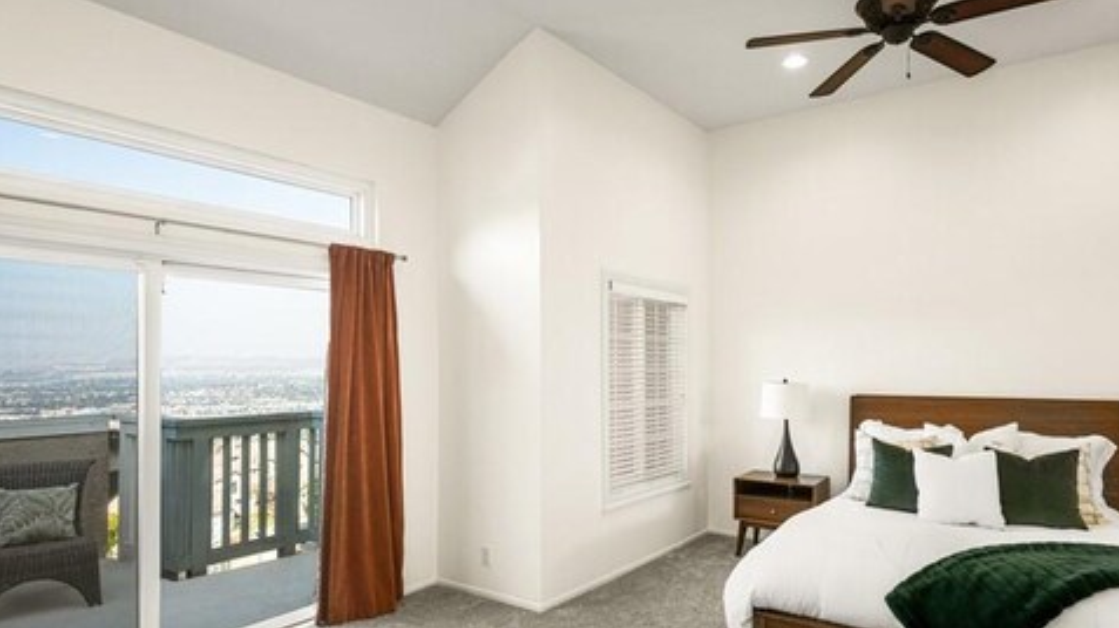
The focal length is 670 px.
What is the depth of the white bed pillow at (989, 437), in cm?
408.2
